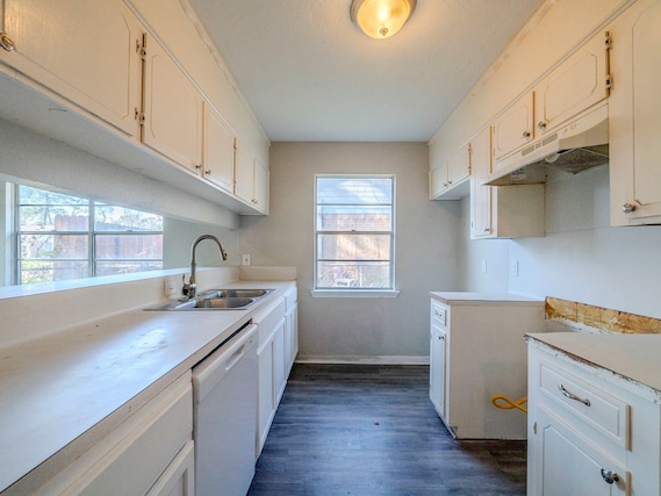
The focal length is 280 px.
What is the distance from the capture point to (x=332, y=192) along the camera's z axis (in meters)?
3.36

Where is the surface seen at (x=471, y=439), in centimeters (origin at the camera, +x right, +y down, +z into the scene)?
(96, 131, 192)

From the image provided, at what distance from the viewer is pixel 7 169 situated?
0.92 metres

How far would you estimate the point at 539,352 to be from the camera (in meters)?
1.14

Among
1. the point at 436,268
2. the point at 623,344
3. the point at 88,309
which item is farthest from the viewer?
the point at 436,268

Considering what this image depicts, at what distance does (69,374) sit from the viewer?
711 millimetres

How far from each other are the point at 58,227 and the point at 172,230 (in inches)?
72.9

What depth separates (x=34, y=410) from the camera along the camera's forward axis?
55cm

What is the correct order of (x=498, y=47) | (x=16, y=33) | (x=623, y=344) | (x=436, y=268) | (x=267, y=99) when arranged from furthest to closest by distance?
(x=436, y=268) → (x=267, y=99) → (x=498, y=47) → (x=623, y=344) → (x=16, y=33)

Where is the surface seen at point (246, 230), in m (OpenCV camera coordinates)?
(-0.97, -0.21, 3.26)

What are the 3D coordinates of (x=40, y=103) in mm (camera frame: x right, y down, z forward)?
(-827, -411, 797)

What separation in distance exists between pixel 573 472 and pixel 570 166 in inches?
53.5

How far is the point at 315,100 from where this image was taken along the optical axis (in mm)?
2366

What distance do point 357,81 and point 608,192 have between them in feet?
5.52

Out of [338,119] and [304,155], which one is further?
[304,155]

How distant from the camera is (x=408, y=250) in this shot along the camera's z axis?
327 centimetres

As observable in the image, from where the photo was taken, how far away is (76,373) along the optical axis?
0.72m

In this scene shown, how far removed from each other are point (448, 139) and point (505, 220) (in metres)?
1.16

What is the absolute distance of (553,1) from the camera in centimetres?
139

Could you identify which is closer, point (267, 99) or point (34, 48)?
point (34, 48)

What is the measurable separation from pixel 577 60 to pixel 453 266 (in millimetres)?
2262

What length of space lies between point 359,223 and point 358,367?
1.63 m
